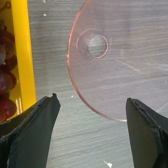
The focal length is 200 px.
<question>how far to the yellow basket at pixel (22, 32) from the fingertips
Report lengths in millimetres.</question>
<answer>Something like 78 millimetres.</answer>
